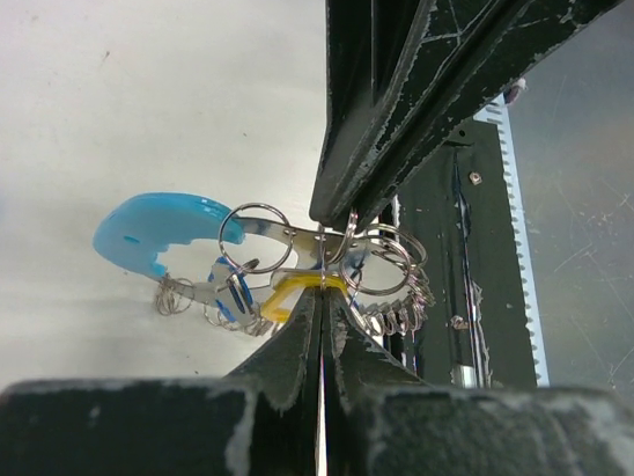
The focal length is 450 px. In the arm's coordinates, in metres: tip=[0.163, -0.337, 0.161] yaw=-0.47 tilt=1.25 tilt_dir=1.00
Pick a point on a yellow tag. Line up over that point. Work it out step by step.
Yellow tag: at (285, 295)
Where the gripper would land: (321, 294)
Gap right in the picture ≈ -0.013 m
Gap up in the picture ≈ -0.002 m
Picture right, in the arm's axes = (cos(yaw), sin(yaw)) = (cos(-0.47), sin(-0.47)) = (0.892, -0.453)
Picture up, in the arm's axes = (-sin(yaw), cos(yaw)) = (0.453, 0.892)
Move = gap right · picture right + gap up · picture up = -0.013 · (0.892, -0.453) + (-0.002) · (0.453, 0.892) = (-0.013, 0.004) m
Goal = tip + move = (0.163, -0.337) + (-0.013, 0.004) = (0.150, -0.333) m
Length of the move = √((-0.013)² + 0.004²) = 0.014 m
Lined up already (within 0.02 m)? 0.014 < 0.02, so yes
